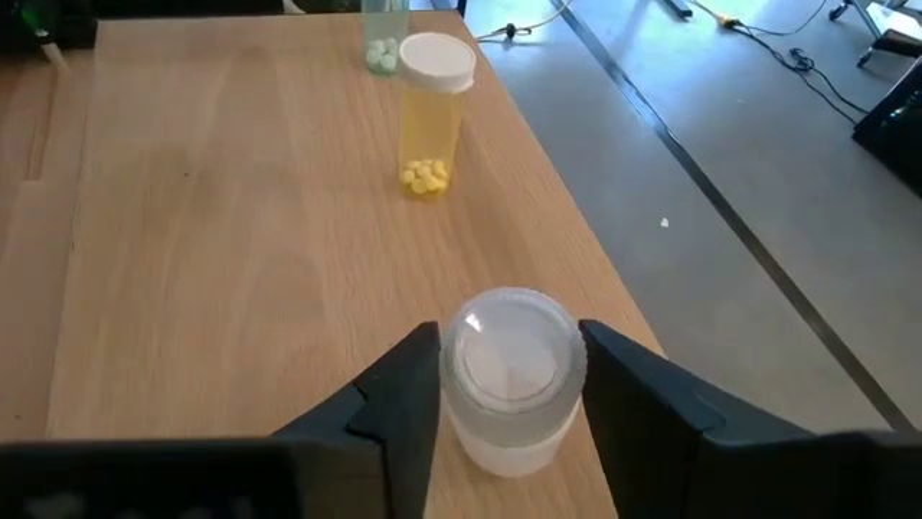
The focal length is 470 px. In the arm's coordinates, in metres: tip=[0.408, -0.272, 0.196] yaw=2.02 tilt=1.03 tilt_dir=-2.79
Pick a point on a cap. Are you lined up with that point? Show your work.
Cap: at (507, 346)
Going straight down, the gripper lands at: (516, 339)
Offset right in the picture ≈ -0.004 m
Offset up in the picture ≈ -0.005 m
Picture right, in the arm's axes = (cos(yaw), sin(yaw)) = (cos(2.02), sin(2.02)) = (-0.434, 0.901)
Picture up, in the arm's axes = (-sin(yaw), cos(yaw)) = (-0.901, -0.434)
Move = offset right · picture right + offset up · picture up = -0.004 · (-0.434, 0.901) + (-0.005) · (-0.901, -0.434) = (0.006, -0.001) m
New position = tip + move = (0.408, -0.272) + (0.006, -0.001) = (0.414, -0.273) m
Distance to move = √(0.006² + (-0.001)²) = 0.006 m
Lined up (within 0.02 m)? 0.006 < 0.02, so yes
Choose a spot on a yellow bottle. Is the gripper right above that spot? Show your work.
Yellow bottle: at (431, 117)
Going straight down, the gripper lands at: (516, 339)
Offset right in the picture ≈ -0.023 m
Offset up in the picture ≈ 0.092 m
Picture right, in the arm's axes = (cos(yaw), sin(yaw)) = (cos(2.02), sin(2.02)) = (-0.434, 0.901)
Picture up, in the arm's axes = (-sin(yaw), cos(yaw)) = (-0.901, -0.434)
Move = offset right · picture right + offset up · picture up = -0.023 · (-0.434, 0.901) + 0.092 · (-0.901, -0.434) = (-0.073, -0.061) m
New position = tip + move = (0.408, -0.272) + (-0.073, -0.061) = (0.335, -0.333) m
Distance to move = √((-0.073)² + (-0.061)²) = 0.095 m
Lined up (within 0.02 m)? 0.095 ≥ 0.02, so no
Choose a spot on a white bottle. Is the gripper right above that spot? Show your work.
White bottle: at (513, 382)
Going straight down, the gripper lands at: (516, 339)
Offset right in the picture ≈ -0.002 m
Offset up in the picture ≈ -0.013 m
Picture right, in the arm's axes = (cos(yaw), sin(yaw)) = (cos(2.02), sin(2.02)) = (-0.434, 0.901)
Picture up, in the arm's axes = (-sin(yaw), cos(yaw)) = (-0.901, -0.434)
Move = offset right · picture right + offset up · picture up = -0.002 · (-0.434, 0.901) + (-0.013) · (-0.901, -0.434) = (0.013, 0.004) m
New position = tip + move = (0.408, -0.272) + (0.013, 0.004) = (0.421, -0.268) m
Distance to move = √(0.013² + 0.004²) = 0.014 m
Lined up (within 0.02 m)? 0.014 < 0.02, so yes
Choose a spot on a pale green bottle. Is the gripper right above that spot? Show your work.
Pale green bottle: at (383, 33)
Going straight down, the gripper lands at: (516, 339)
Offset right in the picture ≈ -0.051 m
Offset up in the picture ≈ 0.184 m
Picture right, in the arm's axes = (cos(yaw), sin(yaw)) = (cos(2.02), sin(2.02)) = (-0.434, 0.901)
Picture up, in the arm's axes = (-sin(yaw), cos(yaw)) = (-0.901, -0.434)
Move = offset right · picture right + offset up · picture up = -0.051 · (-0.434, 0.901) + 0.184 · (-0.901, -0.434) = (-0.144, -0.126) m
New position = tip + move = (0.408, -0.272) + (-0.144, -0.126) = (0.264, -0.398) m
Distance to move = √((-0.144)² + (-0.126)²) = 0.191 m
Lined up (within 0.02 m)? 0.191 ≥ 0.02, so no
